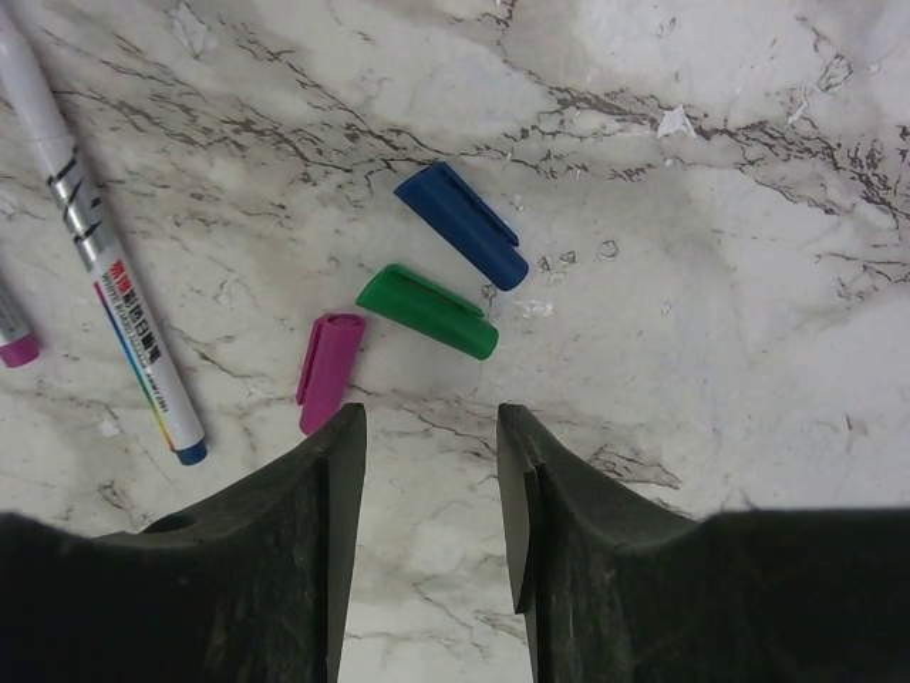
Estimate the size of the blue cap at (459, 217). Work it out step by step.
Actual span ≈ 4.0 cm
Edges: (417, 174), (521, 279)
Span in pixels = sqrt((521 - 417)^2 + (279 - 174)^2) = 148 px
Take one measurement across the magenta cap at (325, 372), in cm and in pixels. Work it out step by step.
Actual span ≈ 1.5 cm
Edges: (303, 365), (349, 380)
Span in pixels = sqrt((349 - 303)^2 + (380 - 365)^2) = 48 px
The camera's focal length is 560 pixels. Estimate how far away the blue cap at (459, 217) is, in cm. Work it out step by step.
Distance from the camera = focal length * actual span / span in pixels = 560 * 4.0 / 148 = 15.1 cm
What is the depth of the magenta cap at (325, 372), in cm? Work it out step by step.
Distance from the camera = focal length * actual span / span in pixels = 560 * 1.5 / 48 = 17.5 cm
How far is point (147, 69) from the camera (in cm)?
13.3
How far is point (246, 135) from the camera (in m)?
0.142
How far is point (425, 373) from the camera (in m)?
0.178
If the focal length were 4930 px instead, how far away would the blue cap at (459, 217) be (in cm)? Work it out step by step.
Distance from the camera = focal length * actual span / span in pixels = 4930 * 4.0 / 148 = 133.2 cm
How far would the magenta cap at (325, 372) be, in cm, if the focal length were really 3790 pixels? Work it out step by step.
Distance from the camera = focal length * actual span / span in pixels = 3790 * 1.5 / 48 = 118.4 cm
